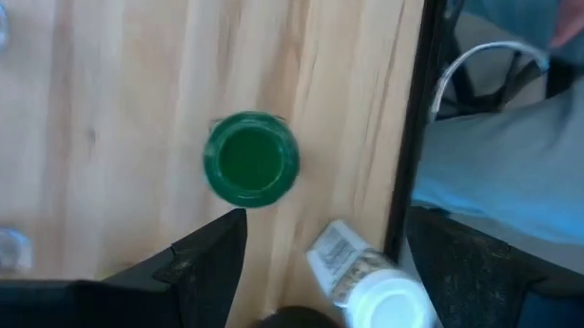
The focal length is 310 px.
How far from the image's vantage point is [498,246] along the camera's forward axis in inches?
2.87

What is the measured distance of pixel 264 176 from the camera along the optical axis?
0.15m

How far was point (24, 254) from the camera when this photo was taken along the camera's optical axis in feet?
0.73

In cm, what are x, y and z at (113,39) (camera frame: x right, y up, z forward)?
(-12.8, 9.0, 22.1)

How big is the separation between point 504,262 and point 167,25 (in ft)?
0.80

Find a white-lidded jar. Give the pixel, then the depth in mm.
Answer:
(369, 284), 169 mm

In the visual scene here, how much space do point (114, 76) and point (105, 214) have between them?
0.337 feet

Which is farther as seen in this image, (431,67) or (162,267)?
(431,67)

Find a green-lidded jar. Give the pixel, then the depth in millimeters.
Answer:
(251, 157), 151 millimeters

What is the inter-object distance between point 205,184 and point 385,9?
204mm

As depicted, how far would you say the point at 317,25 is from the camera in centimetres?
24.4

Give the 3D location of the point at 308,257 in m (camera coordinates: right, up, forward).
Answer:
(0.014, -0.077, 0.253)

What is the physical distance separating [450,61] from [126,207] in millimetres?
291

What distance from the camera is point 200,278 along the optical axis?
6.8 cm

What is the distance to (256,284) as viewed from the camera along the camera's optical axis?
256 mm

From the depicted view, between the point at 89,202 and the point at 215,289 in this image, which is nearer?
the point at 215,289

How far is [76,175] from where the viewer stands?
0.741 feet

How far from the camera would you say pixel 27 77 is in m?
0.21

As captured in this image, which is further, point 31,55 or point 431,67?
point 431,67
